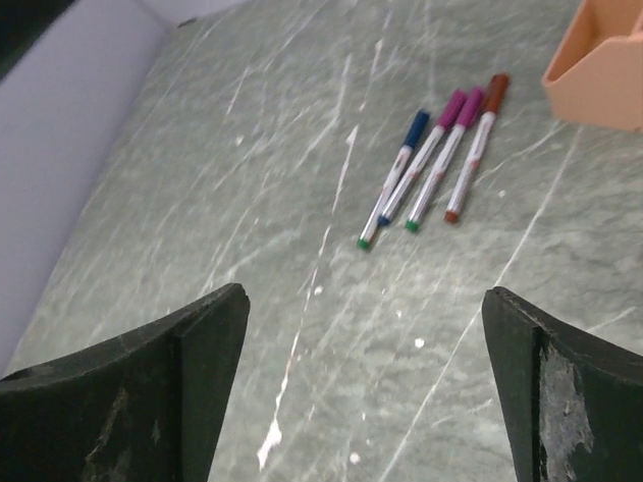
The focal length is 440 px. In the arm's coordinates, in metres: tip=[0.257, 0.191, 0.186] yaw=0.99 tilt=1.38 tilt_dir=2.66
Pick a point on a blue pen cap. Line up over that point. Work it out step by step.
Blue pen cap: pixel (417, 127)
Spot straight below the gripper: (506, 384)
Offset right in the image ~ -0.047 m
Offset up in the image ~ 0.227 m
Image right, in the arm's axes = (cos(yaw), sin(yaw)) = (cos(0.99), sin(0.99)) = (0.549, 0.836)
Image up, in the arm's axes = (-sin(yaw), cos(yaw)) = (-0.836, 0.549)
Move = offset right * image right + offset up * image up = -0.047 * (0.549, 0.836) + 0.227 * (-0.836, 0.549) = (-0.216, 0.085) m
New position = tip + move = (0.257, 0.191) + (-0.216, 0.085) = (0.041, 0.276) m
Length of the move = sqrt((-0.216)**2 + 0.085**2) = 0.232 m
Lined up before the move (within 0.02 m)? 0.232 >= 0.02, so no
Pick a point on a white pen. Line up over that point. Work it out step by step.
White pen: pixel (471, 106)
Spot straight below the gripper: (506, 384)
Offset right in the image ~ 0.004 m
Offset up in the image ~ 0.229 m
Image right, in the arm's axes = (cos(yaw), sin(yaw)) = (cos(0.99), sin(0.99)) = (0.549, 0.836)
Image up, in the arm's axes = (-sin(yaw), cos(yaw)) = (-0.836, 0.549)
Move = offset right * image right + offset up * image up = 0.004 * (0.549, 0.836) + 0.229 * (-0.836, 0.549) = (-0.189, 0.129) m
New position = tip + move = (0.257, 0.191) + (-0.189, 0.129) = (0.068, 0.320) m
Length of the move = sqrt((-0.189)**2 + 0.129**2) = 0.229 m
Lined up before the move (within 0.02 m)? 0.229 >= 0.02, so no
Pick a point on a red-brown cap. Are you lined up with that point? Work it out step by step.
Red-brown cap: pixel (498, 86)
Spot straight below the gripper: (506, 384)
Offset right in the image ~ 0.030 m
Offset up in the image ~ 0.239 m
Image right, in the arm's axes = (cos(yaw), sin(yaw)) = (cos(0.99), sin(0.99)) = (0.549, 0.836)
Image up, in the arm's axes = (-sin(yaw), cos(yaw)) = (-0.836, 0.549)
Move = offset right * image right + offset up * image up = 0.030 * (0.549, 0.836) + 0.239 * (-0.836, 0.549) = (-0.183, 0.156) m
New position = tip + move = (0.257, 0.191) + (-0.183, 0.156) = (0.074, 0.347) m
Length of the move = sqrt((-0.183)**2 + 0.156**2) = 0.240 m
Lined up (within 0.02 m)? 0.240 >= 0.02, so no
